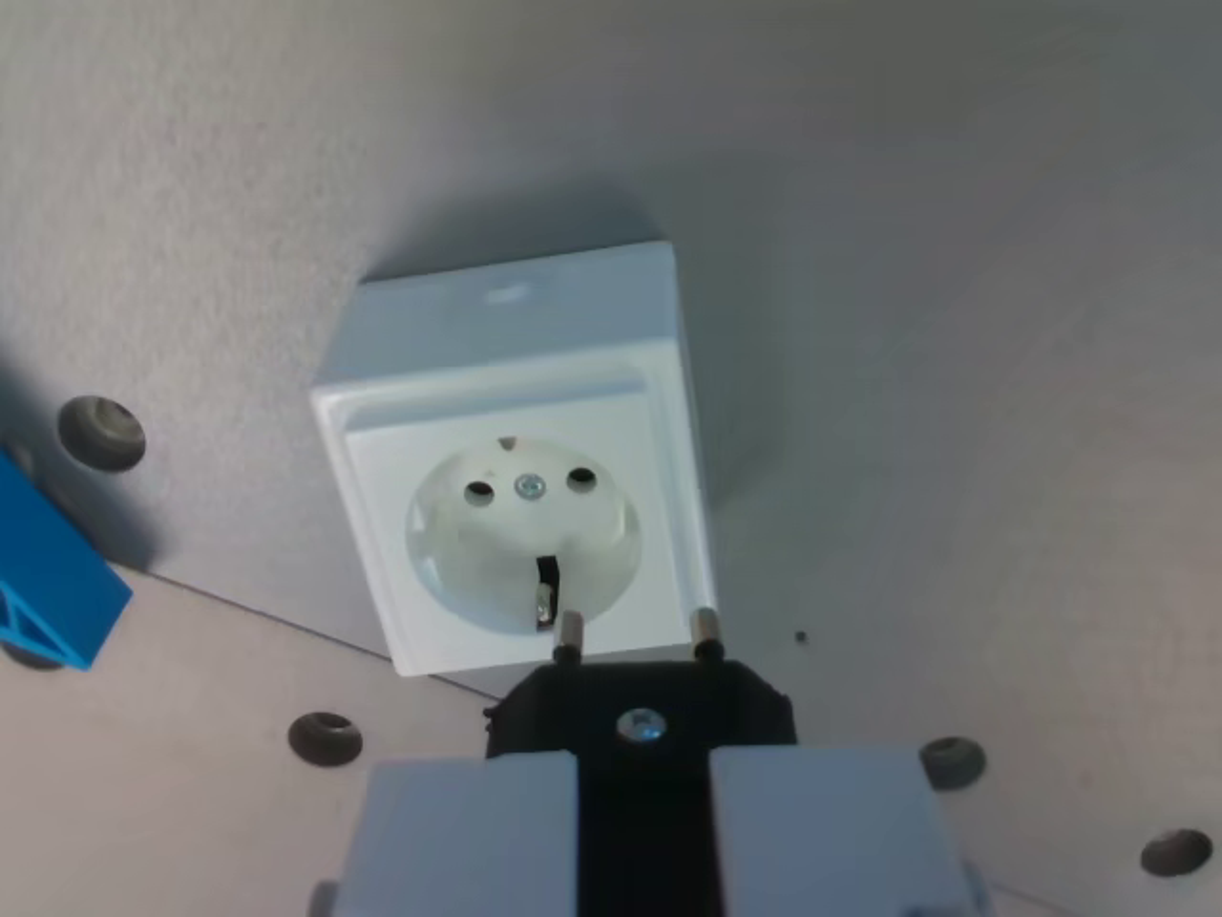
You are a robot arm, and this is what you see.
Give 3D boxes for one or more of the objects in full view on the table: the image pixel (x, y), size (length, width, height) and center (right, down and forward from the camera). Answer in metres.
1. white power socket: [495, 434], [0.059, 0.059, 0.050], [-0.014, -0.002, 0.216] m

